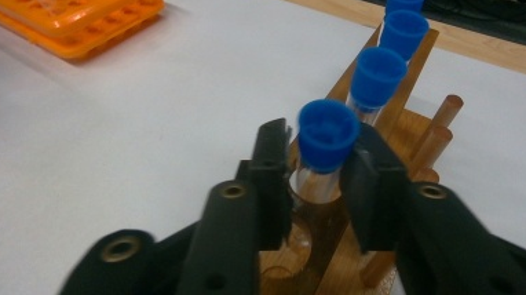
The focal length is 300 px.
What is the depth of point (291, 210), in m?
0.09
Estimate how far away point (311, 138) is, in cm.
8.5
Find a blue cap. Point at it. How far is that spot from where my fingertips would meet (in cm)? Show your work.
Where the fingertips would meet: at (308, 152), depth ~ 11.2 cm
Blue cap: at (328, 120), depth ~ 8.5 cm
Ahead = object depth - fingertip depth = 8.5 - 11.2 = -2.7 cm
Right of the fingertips ~ 0.4 cm
Down from the fingertips ~ -1.1 cm
Total distance = sqrt(ahead**2 + right**2 + down**2) = sqrt((-2.7)**2 + 0.4**2 + (-1.1)**2) = 2.9 cm
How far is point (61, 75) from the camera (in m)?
0.28
